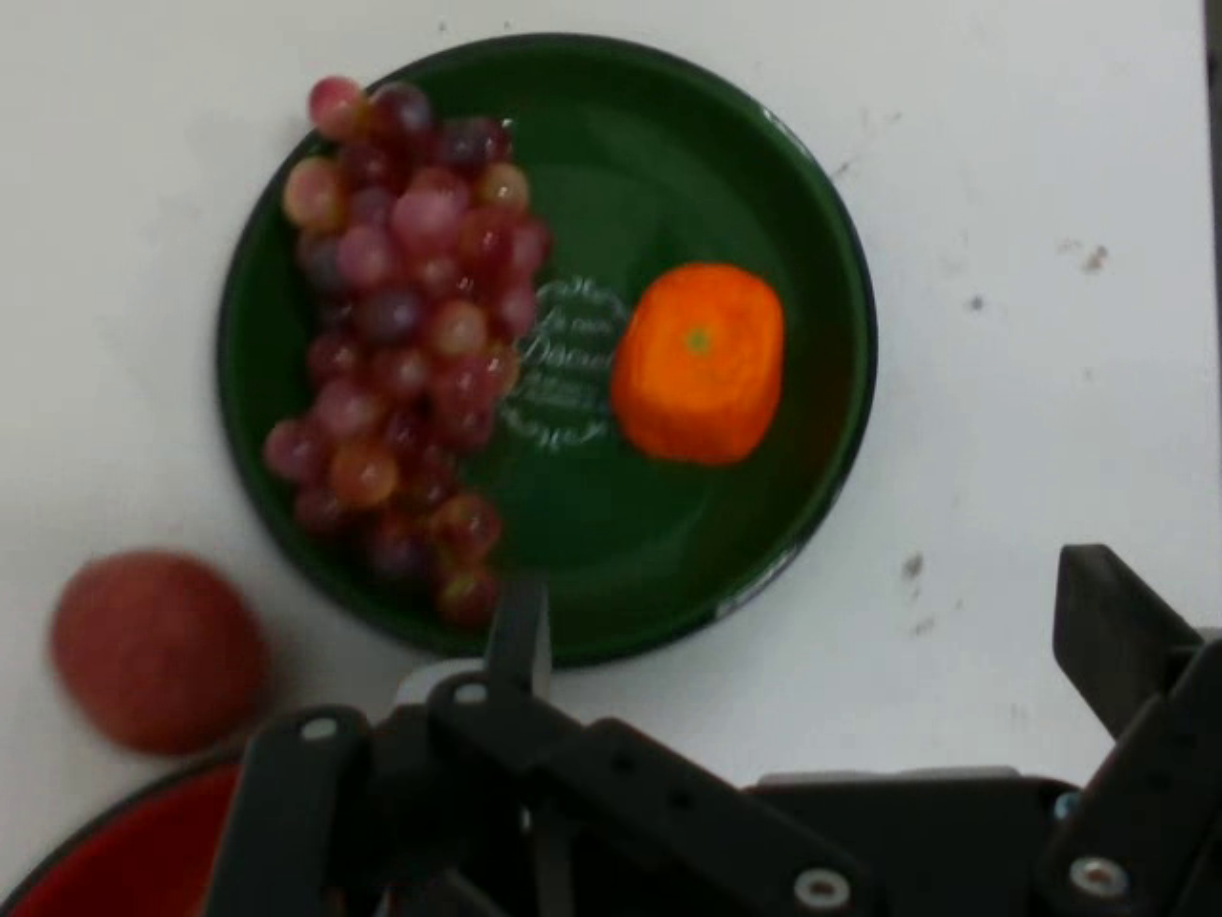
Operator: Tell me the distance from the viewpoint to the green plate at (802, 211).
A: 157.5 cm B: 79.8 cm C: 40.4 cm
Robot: C
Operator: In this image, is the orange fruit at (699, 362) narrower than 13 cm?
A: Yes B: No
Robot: A
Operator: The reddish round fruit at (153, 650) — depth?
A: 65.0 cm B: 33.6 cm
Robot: B
